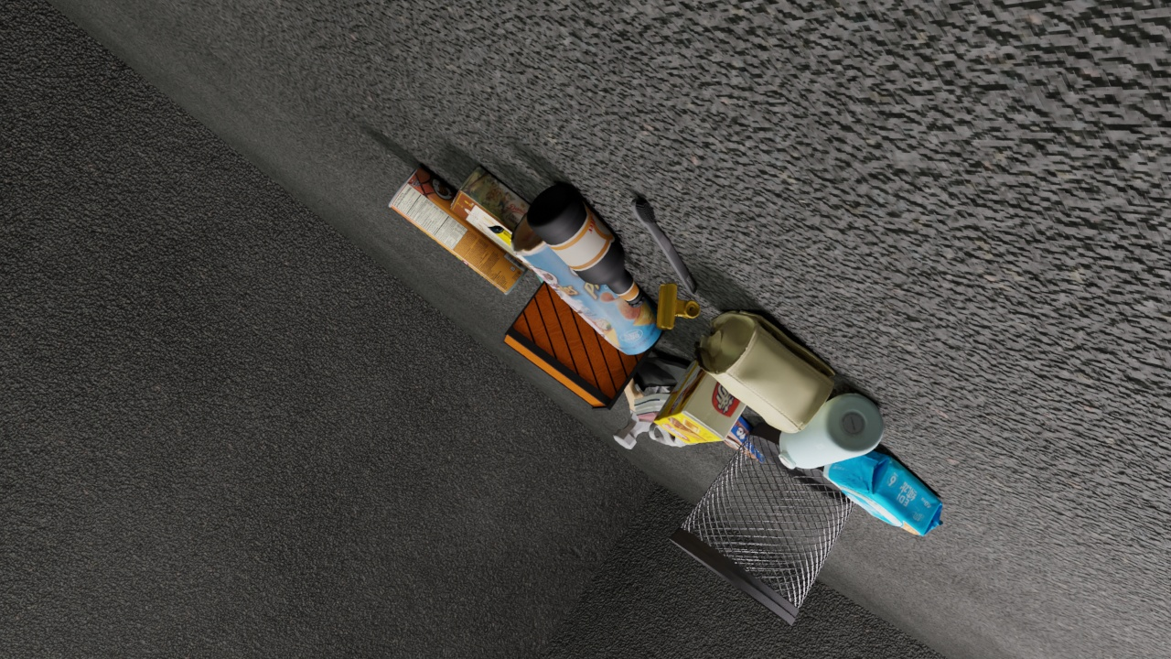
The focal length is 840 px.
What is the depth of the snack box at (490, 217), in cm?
109.5
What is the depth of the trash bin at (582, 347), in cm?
118.3
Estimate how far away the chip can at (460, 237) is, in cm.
124.2
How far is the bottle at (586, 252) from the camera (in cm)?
92.8
